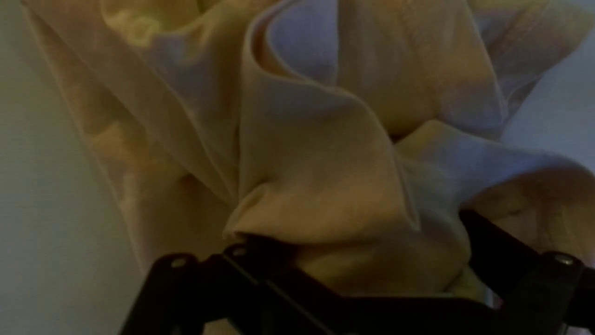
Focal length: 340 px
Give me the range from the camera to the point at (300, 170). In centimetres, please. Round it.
12 centimetres.

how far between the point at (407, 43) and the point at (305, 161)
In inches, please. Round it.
2 inches or so.

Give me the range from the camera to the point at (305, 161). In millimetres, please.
122 millimetres from the camera.

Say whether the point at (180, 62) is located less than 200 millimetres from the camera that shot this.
Yes.

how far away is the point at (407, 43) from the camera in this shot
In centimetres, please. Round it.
The point at (407, 43) sits about 12 centimetres away.

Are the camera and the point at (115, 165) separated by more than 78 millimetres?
Yes.

